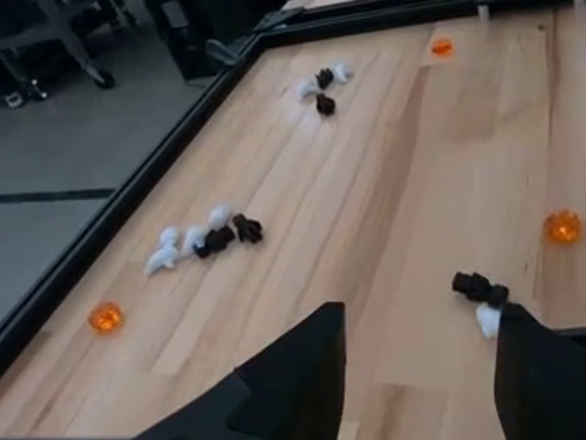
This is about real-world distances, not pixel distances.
<question>How far would I have to move to get from the spot at (75, 279) to the spot at (576, 357) in a straight line?</question>
<answer>Approximately 0.48 m</answer>
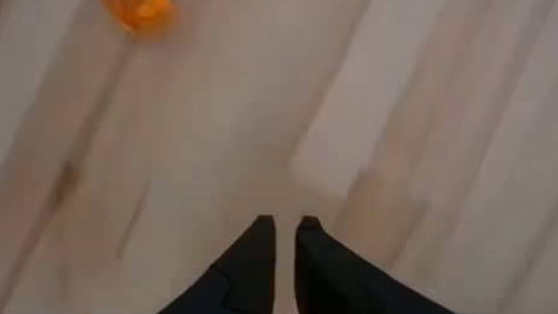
<question>How far would I have to move to get from the spot at (234, 207) to the spot at (485, 39) in a straight line?</question>
<answer>Approximately 0.10 m</answer>
